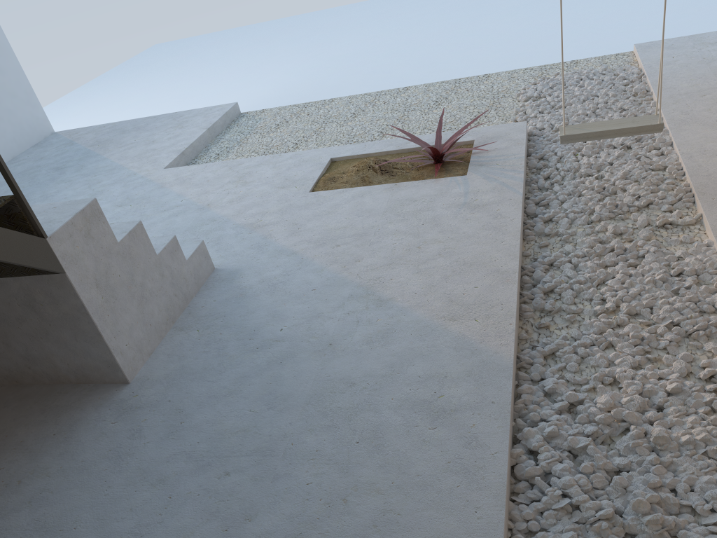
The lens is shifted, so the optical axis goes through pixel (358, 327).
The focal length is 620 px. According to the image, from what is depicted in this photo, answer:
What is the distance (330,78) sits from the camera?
30.5ft

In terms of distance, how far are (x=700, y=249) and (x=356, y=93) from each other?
6.42 meters

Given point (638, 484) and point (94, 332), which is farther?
point (94, 332)

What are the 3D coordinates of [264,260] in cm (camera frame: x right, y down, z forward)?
(-51, -37, 338)

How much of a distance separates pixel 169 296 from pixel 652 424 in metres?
2.18

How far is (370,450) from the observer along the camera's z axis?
2100mm

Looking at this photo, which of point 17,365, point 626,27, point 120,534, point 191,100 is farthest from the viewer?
point 191,100

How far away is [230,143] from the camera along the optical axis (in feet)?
18.3

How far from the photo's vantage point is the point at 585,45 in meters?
7.81

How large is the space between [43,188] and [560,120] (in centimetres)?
426

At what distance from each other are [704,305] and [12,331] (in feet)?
9.47

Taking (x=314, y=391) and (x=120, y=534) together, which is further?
(x=314, y=391)

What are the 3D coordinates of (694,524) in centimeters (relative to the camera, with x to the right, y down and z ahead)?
(94, 55, 174)

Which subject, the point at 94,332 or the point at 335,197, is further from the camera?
the point at 335,197

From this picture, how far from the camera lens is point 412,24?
11085 mm

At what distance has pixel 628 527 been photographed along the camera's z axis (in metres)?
1.76

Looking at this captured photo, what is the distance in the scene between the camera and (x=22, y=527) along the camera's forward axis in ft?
7.10

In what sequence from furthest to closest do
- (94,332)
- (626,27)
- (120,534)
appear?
(626,27), (94,332), (120,534)

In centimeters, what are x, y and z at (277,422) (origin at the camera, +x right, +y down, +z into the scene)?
(-30, 36, 231)

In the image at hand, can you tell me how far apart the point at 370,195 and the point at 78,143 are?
4079 millimetres

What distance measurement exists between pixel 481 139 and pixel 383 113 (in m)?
1.52

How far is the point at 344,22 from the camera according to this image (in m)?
12.7

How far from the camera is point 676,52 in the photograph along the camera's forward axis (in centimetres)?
478
